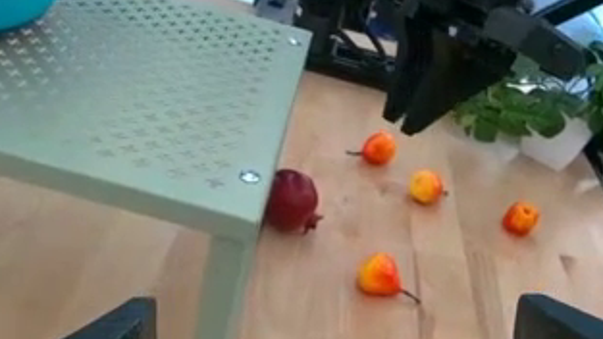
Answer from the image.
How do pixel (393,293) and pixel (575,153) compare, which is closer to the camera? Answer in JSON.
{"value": "pixel (393,293)"}
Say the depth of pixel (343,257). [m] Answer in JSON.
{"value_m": 0.487}
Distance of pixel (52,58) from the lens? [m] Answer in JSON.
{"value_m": 0.316}
